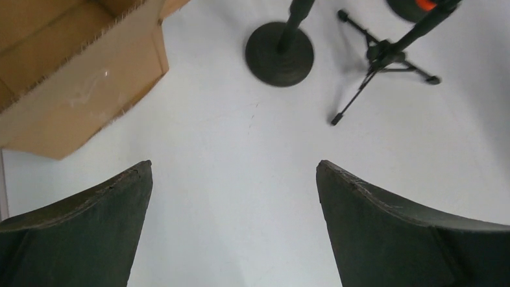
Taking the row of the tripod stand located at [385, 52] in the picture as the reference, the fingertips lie below it.
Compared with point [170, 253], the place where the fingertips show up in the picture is higher.
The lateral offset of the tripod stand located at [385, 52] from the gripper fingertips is 21.2 cm right.
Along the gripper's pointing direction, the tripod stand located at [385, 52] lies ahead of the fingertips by 25.6 cm.
